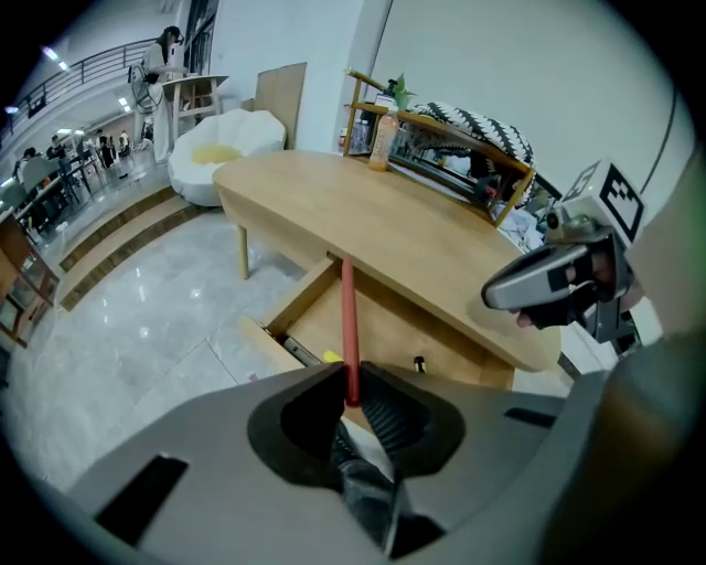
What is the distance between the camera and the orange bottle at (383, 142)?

The camera is separated from the orange bottle at (383, 142) by 449 millimeters.

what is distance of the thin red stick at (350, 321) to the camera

Along the camera's viewing axis, the thin red stick at (350, 321) is 131 millimeters out.

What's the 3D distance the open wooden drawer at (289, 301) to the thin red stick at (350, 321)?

Measured in 3D, the distance from the open wooden drawer at (289, 301) to the thin red stick at (350, 321) is 107 millimeters.

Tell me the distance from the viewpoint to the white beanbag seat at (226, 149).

In camera coordinates, the white beanbag seat at (226, 149) has a depth of 871 millimeters.

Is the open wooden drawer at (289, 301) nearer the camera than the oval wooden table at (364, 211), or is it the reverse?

Comparing the open wooden drawer at (289, 301) with the oval wooden table at (364, 211), the nearer to the camera is the open wooden drawer.

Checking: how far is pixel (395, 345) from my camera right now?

The z-distance from the camera to pixel (395, 345) is 266 millimeters.

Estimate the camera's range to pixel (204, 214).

Pixel (204, 214) appears at a camera distance of 896 millimeters.

